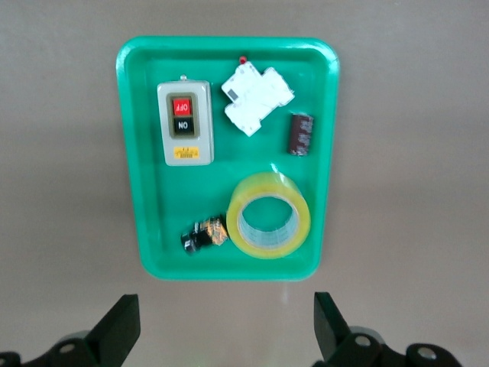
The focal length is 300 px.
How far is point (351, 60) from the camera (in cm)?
36.9
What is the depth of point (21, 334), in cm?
52.2
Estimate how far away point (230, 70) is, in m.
0.370
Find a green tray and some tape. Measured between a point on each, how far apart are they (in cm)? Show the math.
Green tray: at (172, 196), depth ≈ 43.2 cm
Tape: at (273, 244), depth ≈ 41.4 cm
Offset in the image plane ≈ 16.0 cm
Depth offset = 43.2 - 41.4 = 1.8 cm
Straight-line distance = √(offset in the image plane² + depth offset²) = √(16.0² + 1.8²) = 16.1 cm
